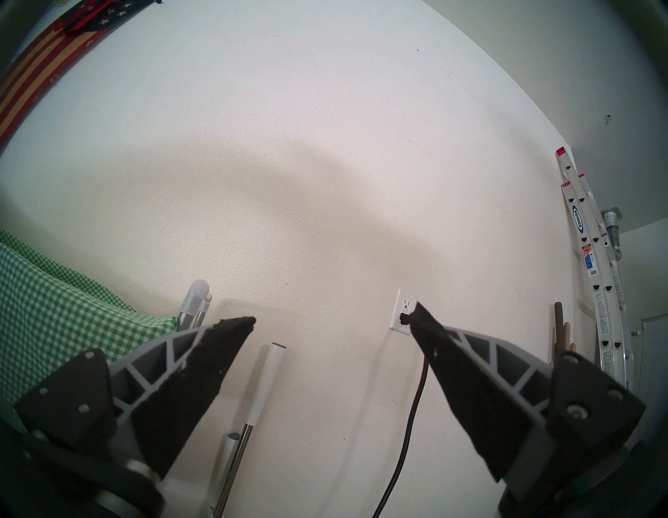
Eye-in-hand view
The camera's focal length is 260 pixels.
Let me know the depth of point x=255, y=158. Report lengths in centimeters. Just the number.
61.3
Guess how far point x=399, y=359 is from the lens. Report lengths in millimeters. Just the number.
641
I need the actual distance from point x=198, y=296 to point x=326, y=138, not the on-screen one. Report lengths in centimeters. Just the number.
62.5
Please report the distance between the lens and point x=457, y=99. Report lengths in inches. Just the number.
42.8
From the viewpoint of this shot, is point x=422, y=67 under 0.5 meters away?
no
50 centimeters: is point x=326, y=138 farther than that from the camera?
yes
